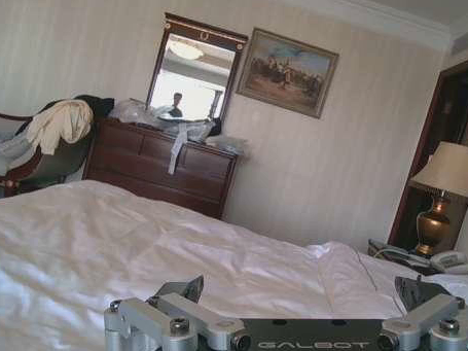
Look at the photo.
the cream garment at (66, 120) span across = 0.300 m
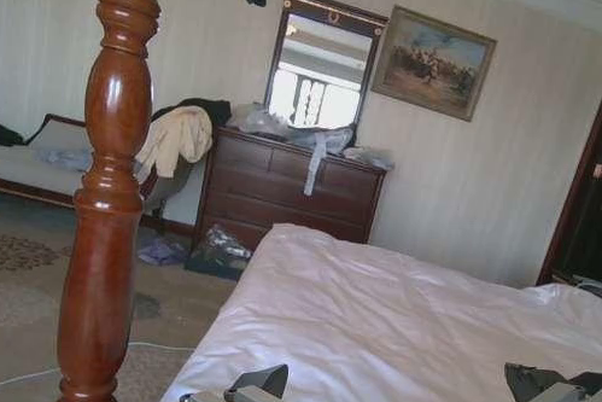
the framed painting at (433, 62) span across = 0.800 m
